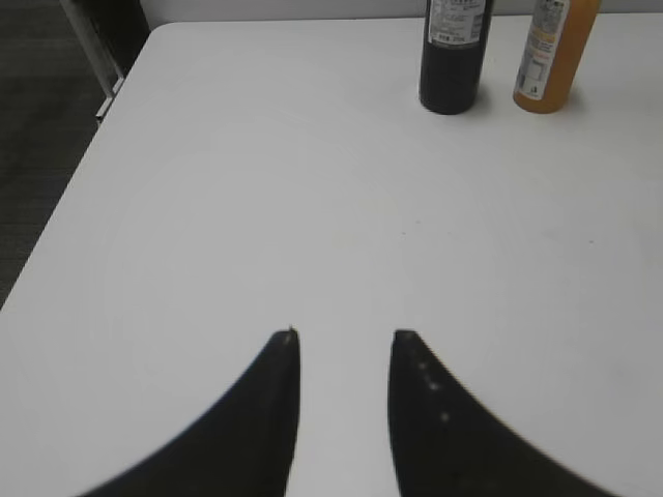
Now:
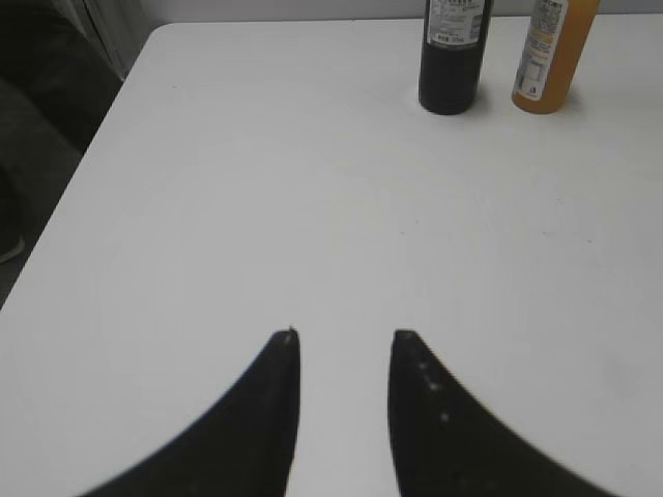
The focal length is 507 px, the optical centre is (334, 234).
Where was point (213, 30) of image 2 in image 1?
[214, 29]
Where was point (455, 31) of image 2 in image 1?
[456, 30]
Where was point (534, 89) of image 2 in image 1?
[535, 89]
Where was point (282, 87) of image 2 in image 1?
[282, 86]
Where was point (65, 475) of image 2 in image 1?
[65, 476]
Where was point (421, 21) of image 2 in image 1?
[421, 20]
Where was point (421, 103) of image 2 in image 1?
[422, 102]
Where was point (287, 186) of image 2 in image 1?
[287, 186]
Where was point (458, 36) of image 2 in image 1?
[459, 36]
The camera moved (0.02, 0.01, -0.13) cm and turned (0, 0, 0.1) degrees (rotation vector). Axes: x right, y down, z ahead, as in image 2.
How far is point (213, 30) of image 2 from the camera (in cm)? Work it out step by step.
Match in image 1: (214, 29)
Lens distortion: small
With the camera's turn undone = (214, 29) rotated by (0, 0, -0.1) degrees = (214, 29)
Shift in x = 214 - 213 = 1 px, too small to triangulate
Depth ≈ 67.4 cm
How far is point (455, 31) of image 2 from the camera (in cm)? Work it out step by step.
Match in image 1: (456, 30)
Lens distortion: small
With the camera's turn undone = (456, 30) rotated by (0, 0, -0.1) degrees = (456, 30)
Shift in x = 456 - 455 = 1 px, too small to triangulate
Depth ≈ 46.8 cm
